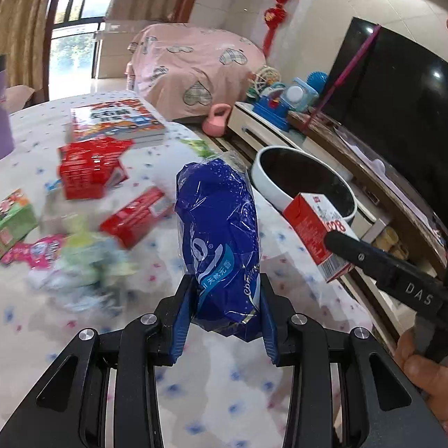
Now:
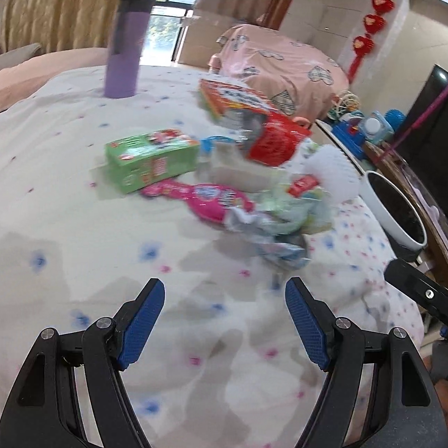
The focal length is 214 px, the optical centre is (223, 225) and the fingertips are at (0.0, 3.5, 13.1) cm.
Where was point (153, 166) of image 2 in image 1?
[0, 238]
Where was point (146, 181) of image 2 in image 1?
[1, 251]
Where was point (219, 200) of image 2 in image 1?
[45, 255]
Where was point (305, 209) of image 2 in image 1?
[93, 258]
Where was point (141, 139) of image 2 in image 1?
out of view
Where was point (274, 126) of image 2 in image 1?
[69, 164]
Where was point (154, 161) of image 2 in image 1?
out of view
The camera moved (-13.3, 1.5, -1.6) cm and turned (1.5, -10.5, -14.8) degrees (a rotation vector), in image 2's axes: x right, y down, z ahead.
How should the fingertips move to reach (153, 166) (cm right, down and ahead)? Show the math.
Same point in image 1: (0, 238)
Lens distortion: too large to triangulate
Depth ≈ 17.8 cm
Right of the camera ≈ -6.2 cm
Down from the camera ≈ -5.2 cm
Offset = (right, down, depth) − fingertips = (-6.2, -5.2, 17.8) − (0.0, 3.5, 13.1) = (-6.2, -8.7, 4.7) cm
Would the fingertips close on that exact spot? no
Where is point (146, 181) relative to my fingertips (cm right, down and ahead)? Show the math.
Same point in image 1: (1, 251)
Lens distortion: too large to triangulate
Depth ≈ 18.2 cm
Right of the camera ≈ -6.9 cm
Down from the camera ≈ -4.0 cm
Offset = (right, down, depth) − fingertips = (-6.9, -4.0, 18.2) − (0.0, 3.5, 13.1) = (-6.9, -7.5, 5.1) cm
Would the fingertips close on that exact spot? no
